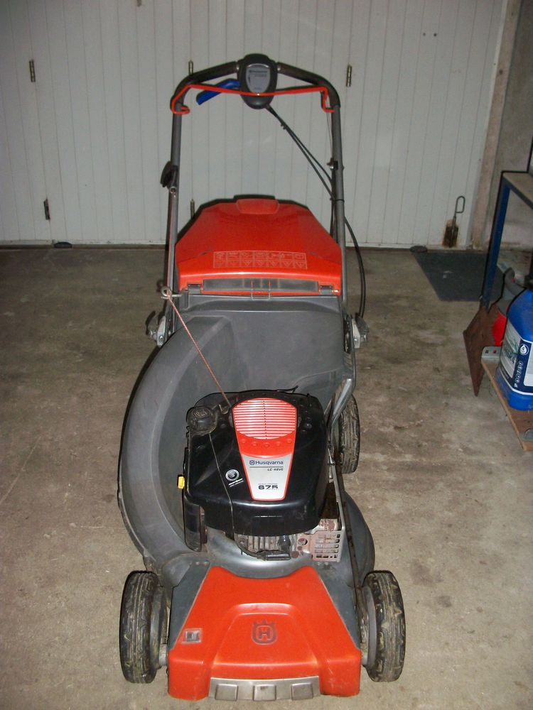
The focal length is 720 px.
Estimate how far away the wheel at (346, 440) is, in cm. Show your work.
Opposite edges: (350, 397), (350, 474)
Physical size ≈ 21.6 cm
Apparent size = 474 - 397 = 77 px
Depth = focal length × physical size / apparent size = 720 × 21.6 / 77 = 202.0 cm
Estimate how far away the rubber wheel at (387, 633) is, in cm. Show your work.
Opposite edges: (382, 570), (386, 682)
Physical size ≈ 21.8 cm
Apparent size = √((386 - 382)² + (682 - 570)²) = 112 px
Depth = focal length × physical size / apparent size = 720 × 21.8 / 112 = 140.1 cm
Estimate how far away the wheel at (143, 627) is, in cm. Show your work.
Opposite edges: (143, 570), (143, 684)
Physical size ≈ 21.8 cm
Apparent size = 684 - 570 = 114 px
Depth = focal length × physical size / apparent size = 720 × 21.8 / 114 = 137.7 cm
